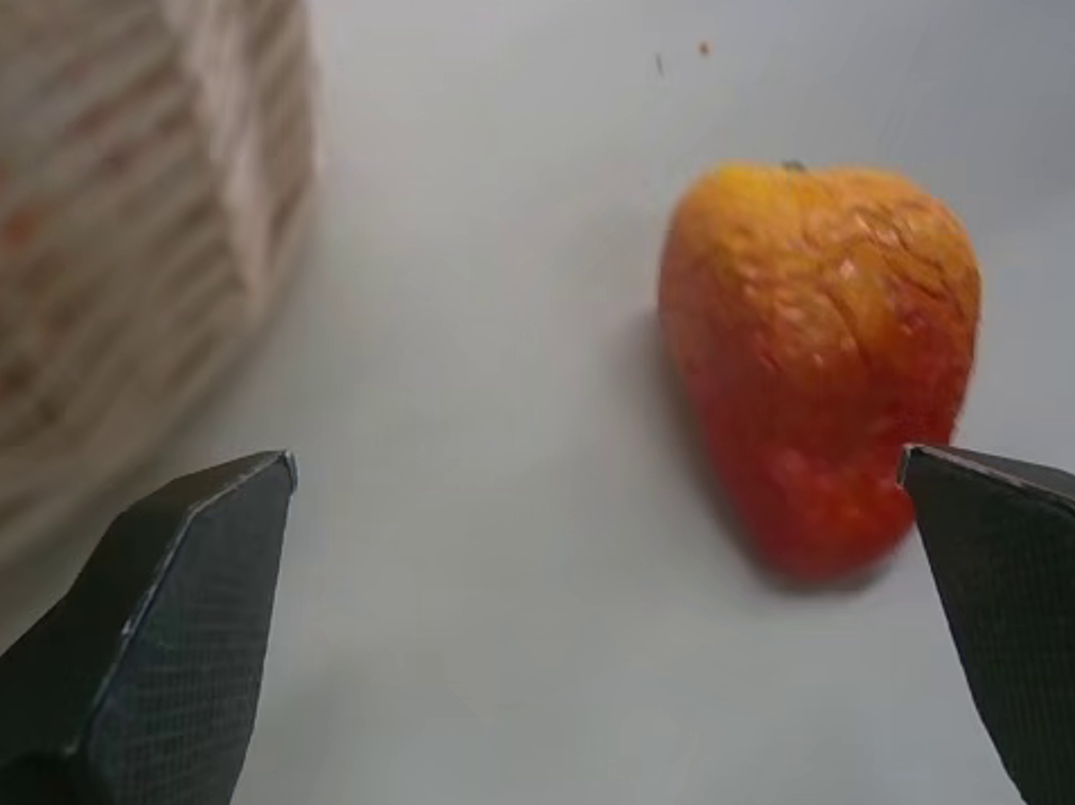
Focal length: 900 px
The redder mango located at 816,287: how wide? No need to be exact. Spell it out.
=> five centimetres
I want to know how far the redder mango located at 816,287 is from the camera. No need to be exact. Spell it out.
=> fourteen centimetres
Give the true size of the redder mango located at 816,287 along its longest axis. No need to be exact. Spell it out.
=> seven centimetres
